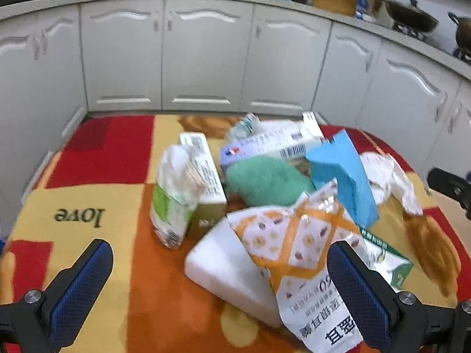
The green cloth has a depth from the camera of 242 millimetres.
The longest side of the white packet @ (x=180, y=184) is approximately 82 millimetres.
